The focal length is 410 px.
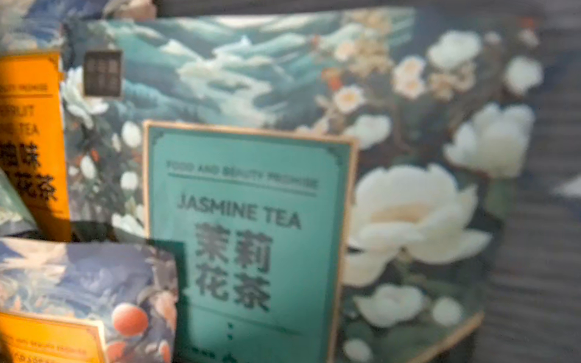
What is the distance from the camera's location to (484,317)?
0.08 m

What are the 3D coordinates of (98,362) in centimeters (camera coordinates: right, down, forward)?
(-4.0, 3.6, 8.0)

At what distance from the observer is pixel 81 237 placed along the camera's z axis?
0.08 m

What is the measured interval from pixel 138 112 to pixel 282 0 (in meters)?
0.03

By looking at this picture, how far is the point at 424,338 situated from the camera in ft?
0.25

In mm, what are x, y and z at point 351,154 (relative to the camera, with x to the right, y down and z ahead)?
(9, -4, 69)

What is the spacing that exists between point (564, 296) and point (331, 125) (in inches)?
1.60

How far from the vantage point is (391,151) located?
0.07 meters

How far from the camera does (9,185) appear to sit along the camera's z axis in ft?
0.24

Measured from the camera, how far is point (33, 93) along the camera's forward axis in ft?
0.25

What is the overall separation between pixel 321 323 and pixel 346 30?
0.150 ft

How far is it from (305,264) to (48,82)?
0.199ft

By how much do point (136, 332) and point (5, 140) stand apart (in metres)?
0.05

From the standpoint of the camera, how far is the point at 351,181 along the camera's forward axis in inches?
2.77

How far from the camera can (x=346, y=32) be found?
0.07 meters

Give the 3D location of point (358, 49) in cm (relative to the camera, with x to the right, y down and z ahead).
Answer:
(0.9, -1.9, 6.7)

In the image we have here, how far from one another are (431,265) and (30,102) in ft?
0.26

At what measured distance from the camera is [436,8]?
69mm
